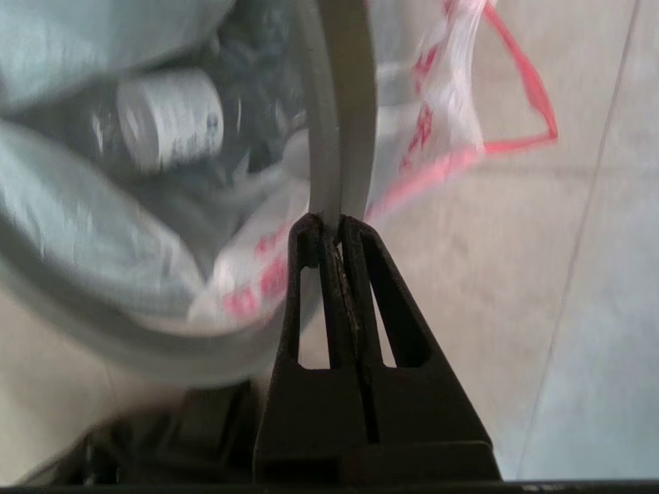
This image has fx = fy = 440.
**Which is further off, the spot at (631, 186) or the spot at (24, 135)? Use a full sentence.**
As for the spot at (631, 186) and the spot at (24, 135), the farther away is the spot at (631, 186).

**Which is further off, the spot at (183, 170) or the spot at (169, 359)? Use a full sentence.**
As for the spot at (183, 170) and the spot at (169, 359), the farther away is the spot at (183, 170).

**Which is further off, the spot at (257, 299) or the spot at (626, 134)? Use a full sentence.**
As for the spot at (257, 299) and the spot at (626, 134), the farther away is the spot at (626, 134).

